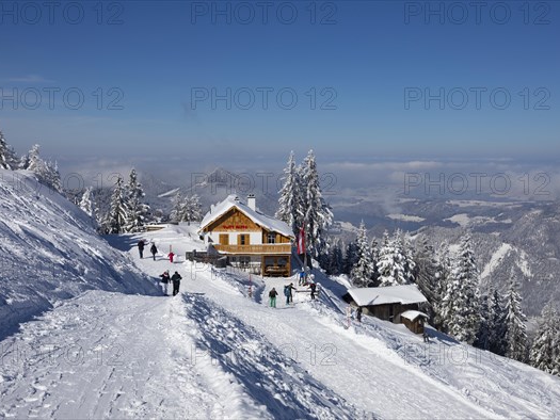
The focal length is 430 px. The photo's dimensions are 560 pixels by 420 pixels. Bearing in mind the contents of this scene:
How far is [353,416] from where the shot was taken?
1425cm

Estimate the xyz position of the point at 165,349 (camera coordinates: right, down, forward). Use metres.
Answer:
(-3.48, 4.26, 13.21)

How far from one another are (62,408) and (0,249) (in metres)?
14.2

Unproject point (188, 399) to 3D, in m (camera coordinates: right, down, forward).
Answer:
(-2.11, 4.37, 9.94)

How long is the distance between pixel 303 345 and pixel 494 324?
45.6 m

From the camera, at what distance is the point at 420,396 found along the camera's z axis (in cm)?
1824

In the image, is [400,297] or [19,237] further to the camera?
[400,297]

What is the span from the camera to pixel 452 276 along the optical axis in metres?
51.5

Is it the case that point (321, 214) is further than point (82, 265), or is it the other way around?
point (321, 214)

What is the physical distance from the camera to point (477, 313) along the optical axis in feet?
166

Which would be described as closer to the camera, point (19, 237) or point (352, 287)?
point (19, 237)

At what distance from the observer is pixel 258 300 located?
1185 inches

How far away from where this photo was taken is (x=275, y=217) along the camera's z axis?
176 ft

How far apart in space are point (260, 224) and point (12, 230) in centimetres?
2173

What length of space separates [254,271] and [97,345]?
28025 millimetres

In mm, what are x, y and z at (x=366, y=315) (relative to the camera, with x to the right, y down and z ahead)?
(8211, 9978, 40318)

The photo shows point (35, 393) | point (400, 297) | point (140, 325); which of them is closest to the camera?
point (35, 393)

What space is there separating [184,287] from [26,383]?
64.8ft

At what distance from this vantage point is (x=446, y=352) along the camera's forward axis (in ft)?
104

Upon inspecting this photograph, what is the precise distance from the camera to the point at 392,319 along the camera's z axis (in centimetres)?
4246

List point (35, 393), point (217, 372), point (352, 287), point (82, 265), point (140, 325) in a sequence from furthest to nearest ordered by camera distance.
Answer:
point (352, 287), point (82, 265), point (140, 325), point (217, 372), point (35, 393)

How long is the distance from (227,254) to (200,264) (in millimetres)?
5600

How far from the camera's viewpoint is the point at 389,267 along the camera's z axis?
52.5 meters
